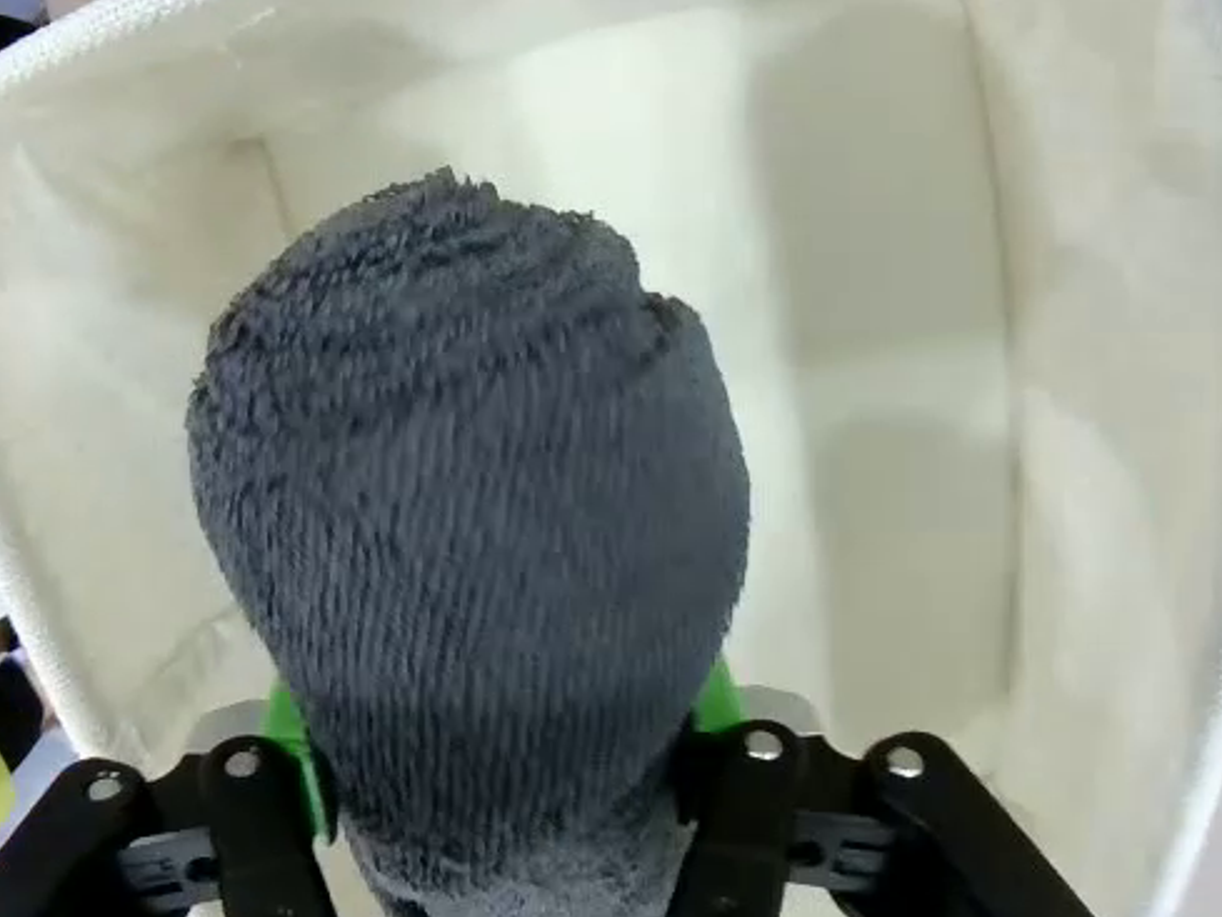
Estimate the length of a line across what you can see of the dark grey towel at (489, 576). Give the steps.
Actual size ~ 6.4 cm
Edge pixels: (279, 674), (745, 459)
Size in pixels = sqrt((745 - 279)**2 + (674 - 459)**2) = 513 px
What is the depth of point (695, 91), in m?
0.220
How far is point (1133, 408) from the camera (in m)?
0.143
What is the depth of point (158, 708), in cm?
19.1
